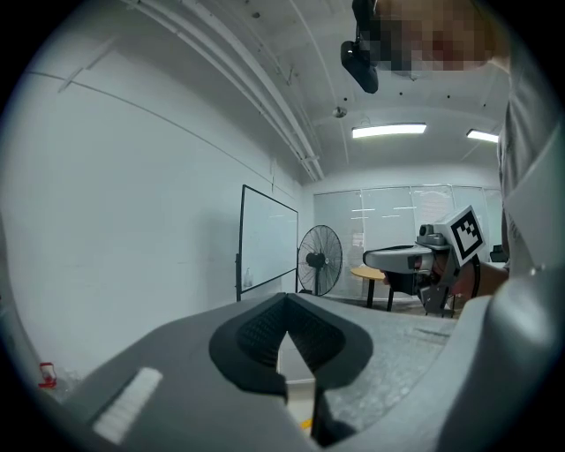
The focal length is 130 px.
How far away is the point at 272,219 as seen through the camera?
1.41 meters

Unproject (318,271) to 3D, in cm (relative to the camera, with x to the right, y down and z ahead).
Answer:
(38.1, 49.6, 138.9)

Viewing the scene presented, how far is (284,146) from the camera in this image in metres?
2.45

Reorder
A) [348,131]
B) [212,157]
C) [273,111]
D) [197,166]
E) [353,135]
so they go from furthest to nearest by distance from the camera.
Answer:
[348,131] → [353,135] → [273,111] → [212,157] → [197,166]

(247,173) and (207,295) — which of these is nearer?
(207,295)

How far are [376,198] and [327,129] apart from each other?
1.75 metres

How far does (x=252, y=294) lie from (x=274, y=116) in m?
2.11

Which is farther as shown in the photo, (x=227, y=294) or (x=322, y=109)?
(x=322, y=109)

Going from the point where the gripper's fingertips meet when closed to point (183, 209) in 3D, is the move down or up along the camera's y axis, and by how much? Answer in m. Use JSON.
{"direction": "up", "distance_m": 0.177}

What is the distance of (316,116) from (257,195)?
82.45 inches

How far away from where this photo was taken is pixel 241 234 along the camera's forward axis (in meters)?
1.00

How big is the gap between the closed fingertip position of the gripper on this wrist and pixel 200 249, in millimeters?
1111

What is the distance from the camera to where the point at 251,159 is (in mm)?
1574

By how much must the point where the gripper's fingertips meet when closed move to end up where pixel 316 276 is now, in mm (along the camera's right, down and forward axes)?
(356, 504, 1281)

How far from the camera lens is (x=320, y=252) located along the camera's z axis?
4.580ft

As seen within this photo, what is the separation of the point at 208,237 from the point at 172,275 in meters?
0.42

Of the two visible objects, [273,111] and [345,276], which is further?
[345,276]

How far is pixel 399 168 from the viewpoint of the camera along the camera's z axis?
217.6 centimetres

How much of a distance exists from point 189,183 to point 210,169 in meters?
0.26

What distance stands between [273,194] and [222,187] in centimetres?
92.4

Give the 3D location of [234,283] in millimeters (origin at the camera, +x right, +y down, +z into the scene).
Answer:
(-498, 588, 1252)

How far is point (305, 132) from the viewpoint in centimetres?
213.5

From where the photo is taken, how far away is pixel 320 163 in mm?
2998

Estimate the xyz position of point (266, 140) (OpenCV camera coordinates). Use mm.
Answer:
(-271, -1354, 1890)

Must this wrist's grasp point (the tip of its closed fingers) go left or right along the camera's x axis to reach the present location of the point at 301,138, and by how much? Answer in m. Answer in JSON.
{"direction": "right", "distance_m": 0.249}

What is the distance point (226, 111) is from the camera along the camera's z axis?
3.852ft

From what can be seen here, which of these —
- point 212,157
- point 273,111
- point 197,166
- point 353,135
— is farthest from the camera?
point 353,135
